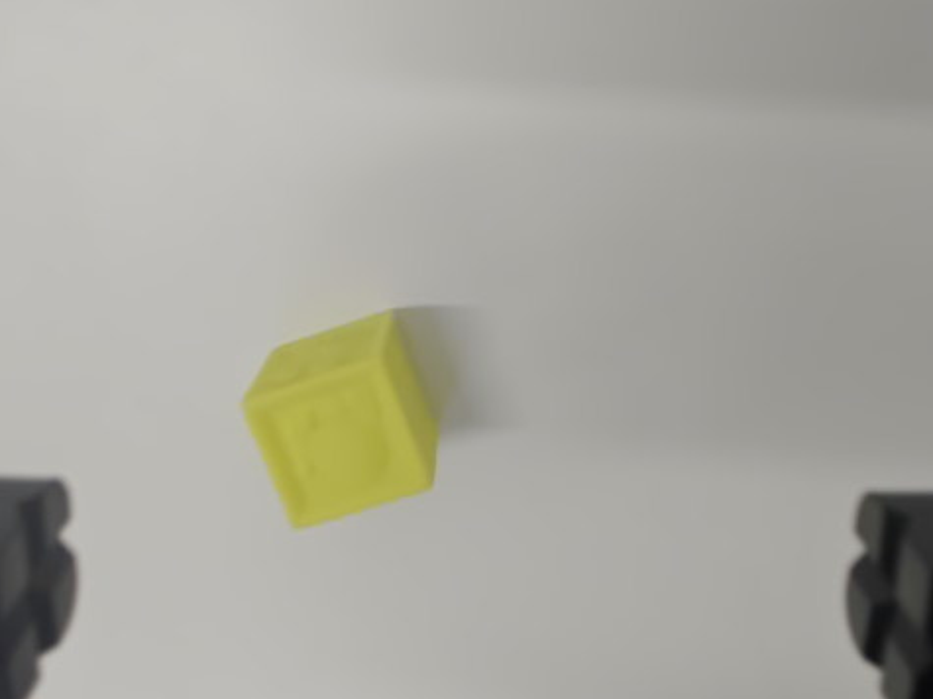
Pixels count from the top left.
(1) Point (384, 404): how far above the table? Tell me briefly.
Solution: It's 2.0 inches up.
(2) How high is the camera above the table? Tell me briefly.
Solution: It's 15.0 inches up.
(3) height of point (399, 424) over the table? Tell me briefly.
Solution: It's 2.0 inches up.
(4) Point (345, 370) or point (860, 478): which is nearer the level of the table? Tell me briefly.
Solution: It's point (860, 478).
